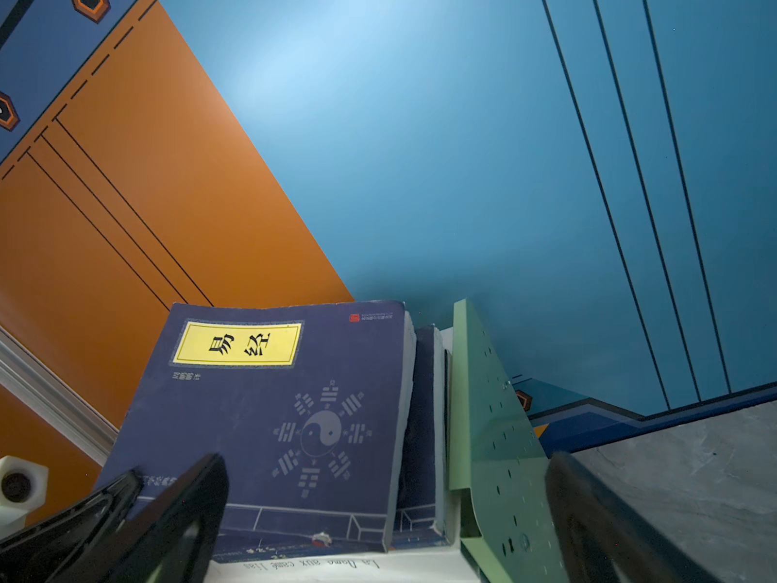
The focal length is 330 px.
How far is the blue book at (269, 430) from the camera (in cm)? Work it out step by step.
True size ≈ 18.5 cm
Edge pixels: (119, 433), (405, 429)
Apparent size = √((405 - 119)² + (433 - 429)²) = 286 px
Depth = focal length · true size / apparent size = 330 · 18.5 / 286 = 21.3 cm
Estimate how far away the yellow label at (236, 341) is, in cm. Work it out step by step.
True size ≈ 2.9 cm
Edge pixels: (236, 366), (237, 324)
Apparent size = √((237 - 236)² + (366 - 324)²) = 42 px
Depth = focal length · true size / apparent size = 330 · 2.9 / 42 = 22.8 cm
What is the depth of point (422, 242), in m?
0.412
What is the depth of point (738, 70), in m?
0.299
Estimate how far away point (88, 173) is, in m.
0.431
